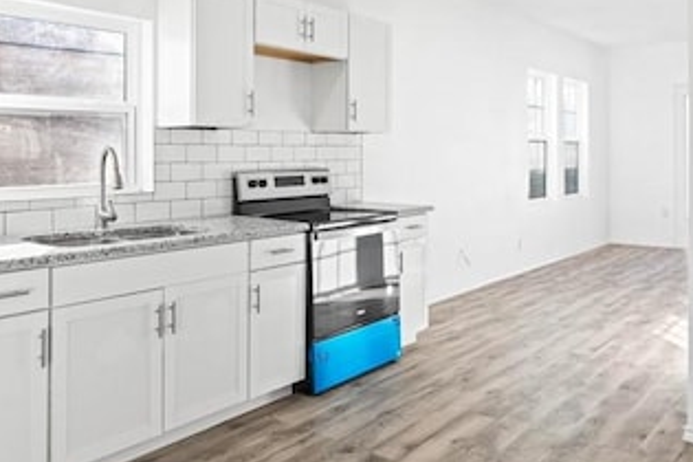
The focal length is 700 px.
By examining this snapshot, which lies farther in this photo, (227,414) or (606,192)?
(606,192)

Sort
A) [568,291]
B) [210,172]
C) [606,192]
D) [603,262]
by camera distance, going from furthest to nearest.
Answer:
[606,192]
[603,262]
[568,291]
[210,172]

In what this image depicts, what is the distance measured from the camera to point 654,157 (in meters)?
8.66

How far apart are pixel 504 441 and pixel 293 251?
1.37 m

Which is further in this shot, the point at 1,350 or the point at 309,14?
the point at 309,14

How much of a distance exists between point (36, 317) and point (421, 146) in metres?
3.45

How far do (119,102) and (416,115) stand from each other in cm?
251

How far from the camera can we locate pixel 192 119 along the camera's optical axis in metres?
3.56

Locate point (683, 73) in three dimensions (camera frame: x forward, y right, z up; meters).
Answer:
(8.24, 4.25, 1.97)

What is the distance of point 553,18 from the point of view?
272 inches

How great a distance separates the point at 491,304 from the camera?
5716 mm

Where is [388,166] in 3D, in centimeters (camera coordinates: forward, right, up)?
(525, 33, 50)

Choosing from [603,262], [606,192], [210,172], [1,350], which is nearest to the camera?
[1,350]

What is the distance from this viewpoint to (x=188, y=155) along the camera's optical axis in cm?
391

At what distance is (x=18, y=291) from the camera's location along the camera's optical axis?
2.64 metres

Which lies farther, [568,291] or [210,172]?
[568,291]

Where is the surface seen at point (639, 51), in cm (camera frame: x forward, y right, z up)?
(864, 386, 235)

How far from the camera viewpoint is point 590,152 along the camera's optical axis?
28.1 feet

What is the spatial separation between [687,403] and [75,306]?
2.73 meters

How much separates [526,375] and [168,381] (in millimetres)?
1976

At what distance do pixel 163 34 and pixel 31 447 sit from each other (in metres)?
1.99

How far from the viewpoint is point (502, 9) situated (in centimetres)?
642

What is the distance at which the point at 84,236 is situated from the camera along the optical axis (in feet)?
10.8
